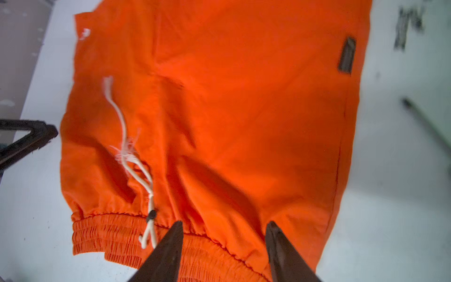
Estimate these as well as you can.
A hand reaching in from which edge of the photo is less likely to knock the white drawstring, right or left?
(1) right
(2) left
1
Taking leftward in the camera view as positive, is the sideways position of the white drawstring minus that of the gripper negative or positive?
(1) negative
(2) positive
2
